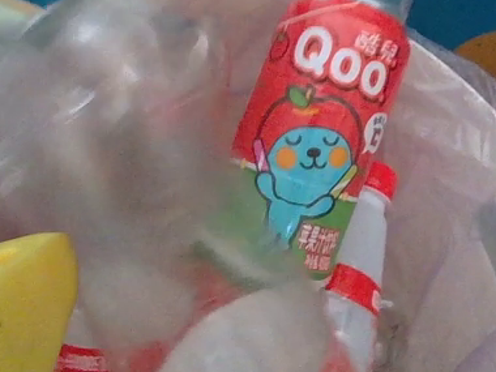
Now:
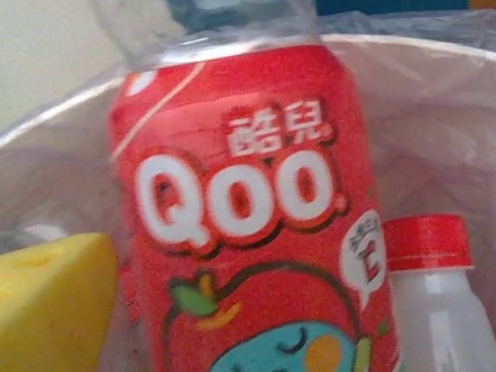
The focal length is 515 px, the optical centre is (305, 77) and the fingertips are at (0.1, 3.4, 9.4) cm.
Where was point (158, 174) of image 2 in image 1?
[315, 35]
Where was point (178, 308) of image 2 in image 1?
[287, 98]
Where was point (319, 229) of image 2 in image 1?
[369, 100]
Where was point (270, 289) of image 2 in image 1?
[336, 111]
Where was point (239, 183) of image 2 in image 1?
[349, 58]
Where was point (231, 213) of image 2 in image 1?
[339, 68]
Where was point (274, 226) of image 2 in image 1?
[353, 85]
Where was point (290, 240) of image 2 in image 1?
[355, 96]
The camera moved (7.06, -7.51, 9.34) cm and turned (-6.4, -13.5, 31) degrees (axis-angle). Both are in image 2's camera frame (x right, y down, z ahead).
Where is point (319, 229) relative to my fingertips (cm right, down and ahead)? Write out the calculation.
Match in image 1: (369, 100)
Lens distortion: small
Without the rotation = (369, 100) rotated by (6.4, 13.5, -31) degrees = (480, -28)
Disparity in y = -28 - 229 = -257 px
Pixels from centre = -28 - 77 = -105 px
Depth = (focal length · move down - pixels from centre · move ahead) / disparity = (515 · (-7.51) - (-105) · 9.34) / (-257) = (-3867.65 - (-980.7)) / (-257) = -2886.95 / (-257) = 11.2 cm
Right of the camera = (x - centre x) · depth / focal length = (319 - 305) · 11.2 / 515 = 0.3 cm
Down from the camera = (y - centre y) · depth / focal length = (229 - 77) · 11.2 / 515 = 3.3 cm
From the fingertips = (right, down, depth) - fingertips = (0.3, 3.3, 11.2) - (0.1, 3.4, 9.4) = (0.2, -0.1, 1.8) cm
Between the fingers? no
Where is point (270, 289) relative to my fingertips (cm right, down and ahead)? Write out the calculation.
Match in image 1: (336, 111)
Lens distortion: small
Without the rotation = (336, 111) rotated by (6.4, 13.5, -31) degrees = (454, 1)
Disparity in y = 1 - 289 = -288 px
Pixels from centre = 1 - 77 = -76 px
Depth = (focal length · move down - pixels from centre · move ahead) / disparity = (515 · (-7.51) - (-76) · 9.34) / (-288) = (-3867.65 - (-709.84)) / (-288) = -3157.81 / (-288) = 11.0 cm
Right of the camera = (x - centre x) · depth / focal length = (270 - 305) · 11.0 / 515 = -0.7 cm
Down from the camera = (y - centre y) · depth / focal length = (289 - 77) · 11.0 / 515 = 4.5 cm
From the fingertips = (right, down, depth) - fingertips = (-0.7, 4.5, 11.0) - (0.1, 3.4, 9.4) = (-0.8, 1.1, 1.6) cm
Between the fingers? maybe
